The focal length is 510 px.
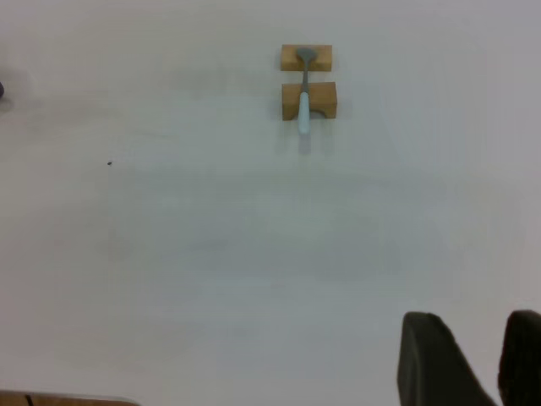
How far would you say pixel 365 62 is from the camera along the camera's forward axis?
629mm

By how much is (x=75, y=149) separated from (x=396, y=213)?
0.352 metres

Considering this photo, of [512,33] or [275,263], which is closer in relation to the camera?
[275,263]

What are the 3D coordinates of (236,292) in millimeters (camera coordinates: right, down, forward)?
(-28, 80, 484)

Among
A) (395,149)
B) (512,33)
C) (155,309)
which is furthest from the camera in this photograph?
(512,33)

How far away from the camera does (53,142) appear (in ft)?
1.890

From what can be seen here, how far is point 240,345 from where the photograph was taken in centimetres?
45.9

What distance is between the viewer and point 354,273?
1.613ft

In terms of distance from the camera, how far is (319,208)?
528 mm

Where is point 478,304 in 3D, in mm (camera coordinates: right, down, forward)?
(194, 88, 474)

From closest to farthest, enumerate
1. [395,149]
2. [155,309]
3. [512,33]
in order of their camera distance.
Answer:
[155,309] → [395,149] → [512,33]

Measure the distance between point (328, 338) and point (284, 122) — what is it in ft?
0.823

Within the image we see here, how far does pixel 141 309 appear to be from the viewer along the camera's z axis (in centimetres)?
47.8

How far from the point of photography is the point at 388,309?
473mm

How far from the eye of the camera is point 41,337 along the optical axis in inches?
18.39

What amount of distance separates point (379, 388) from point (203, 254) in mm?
202

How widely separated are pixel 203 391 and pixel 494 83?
471 millimetres

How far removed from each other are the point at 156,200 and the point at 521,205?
37.3 cm

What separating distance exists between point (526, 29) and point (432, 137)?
0.221 m

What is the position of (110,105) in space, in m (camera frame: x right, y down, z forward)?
(-0.181, -0.119, 0.601)

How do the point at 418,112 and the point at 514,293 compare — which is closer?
the point at 514,293

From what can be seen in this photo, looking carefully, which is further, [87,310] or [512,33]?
[512,33]

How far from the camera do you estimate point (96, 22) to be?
0.672m
